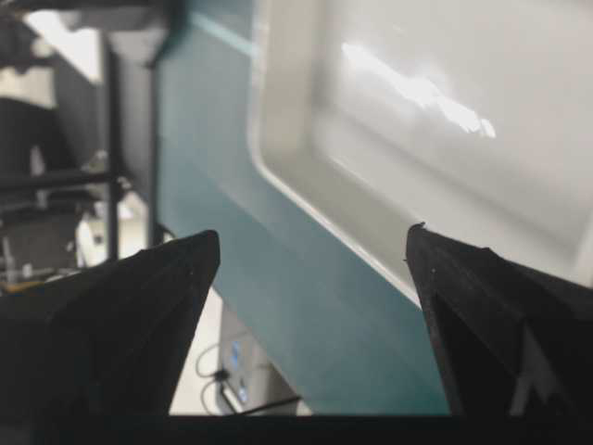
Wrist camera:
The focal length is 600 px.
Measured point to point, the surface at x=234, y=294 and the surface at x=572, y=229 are 39 centimetres apart.
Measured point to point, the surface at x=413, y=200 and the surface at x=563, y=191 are 11 centimetres apart.
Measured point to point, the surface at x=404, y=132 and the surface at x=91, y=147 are 148 centimetres apart.
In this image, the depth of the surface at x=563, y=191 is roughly 30 centimetres.
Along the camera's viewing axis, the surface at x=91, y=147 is 170 centimetres out.
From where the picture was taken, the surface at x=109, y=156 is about 85 centimetres away.
